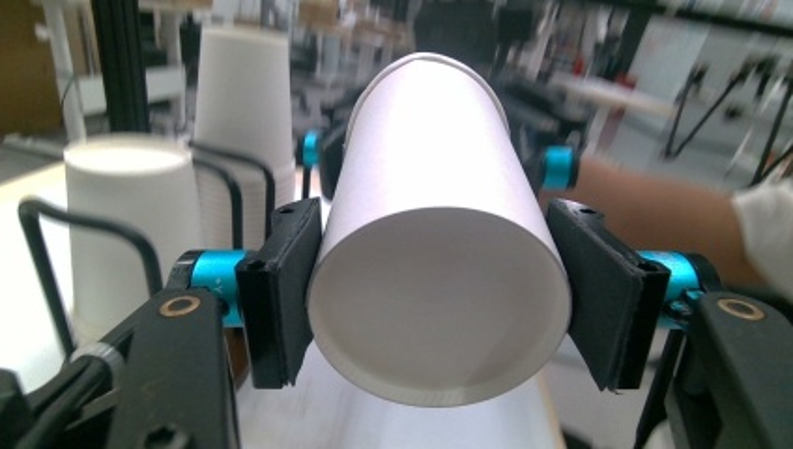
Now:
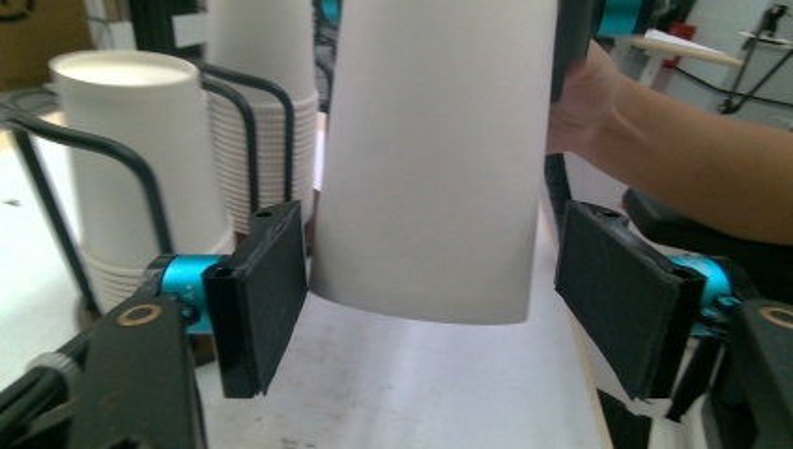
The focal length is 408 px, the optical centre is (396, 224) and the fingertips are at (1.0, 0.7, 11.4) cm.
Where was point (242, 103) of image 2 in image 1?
[229, 177]
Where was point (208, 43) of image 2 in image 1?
[196, 121]
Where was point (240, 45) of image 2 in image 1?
[227, 124]
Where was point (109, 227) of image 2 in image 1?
[103, 298]
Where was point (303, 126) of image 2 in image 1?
[283, 195]
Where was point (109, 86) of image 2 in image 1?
[114, 175]
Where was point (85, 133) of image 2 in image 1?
[94, 217]
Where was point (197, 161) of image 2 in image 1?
[189, 235]
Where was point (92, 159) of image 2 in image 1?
[93, 237]
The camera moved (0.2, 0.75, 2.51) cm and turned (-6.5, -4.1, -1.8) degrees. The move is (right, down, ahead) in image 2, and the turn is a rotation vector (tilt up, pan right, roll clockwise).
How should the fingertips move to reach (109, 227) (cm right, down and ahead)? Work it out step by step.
In image 1: (103, 298)
Lens distortion: small
Without the rotation = (103, 298) rotated by (6.5, 4.1, 1.8) degrees = (147, 240)
Parallax in x = 147 - 109 = 38 px
Pixels from centre = 147 - 396 = -249 px
Depth = (focal length * move right - pixels from centre * move ahead) / parallax = (408 * 0.2 - (-249) * 2.51) / 38 = (81.6 - (-624.99)) / 38 = 706.59 / 38 = 18.6 cm
Right of the camera: about -13.3 cm
Down from the camera: about 0.1 cm
Offset = (right, down, depth) - fingertips = (-13.3, 0.1, 18.6) - (1.0, 0.7, 11.4) = (-14.3, -0.6, 7.2) cm
Between the fingers? no
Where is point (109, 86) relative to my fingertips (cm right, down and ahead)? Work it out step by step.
In image 1: (114, 175)
Lens distortion: small
Without the rotation = (114, 175) rotated by (6.5, 4.1, 1.8) degrees = (152, 122)
Parallax in x = 152 - 109 = 43 px
Pixels from centre = 152 - 396 = -244 px
Depth = (focal length * move right - pixels from centre * move ahead) / parallax = (408 * 0.2 - (-244) * 2.51) / 43 = (81.6 - (-612.44)) / 43 = 694.04 / 43 = 16.1 cm
Right of the camera: about -11.5 cm
Down from the camera: about -5.5 cm
Offset = (right, down, depth) - fingertips = (-11.5, -5.5, 16.1) - (1.0, 0.7, 11.4) = (-12.5, -6.2, 4.7) cm
Between the fingers? no
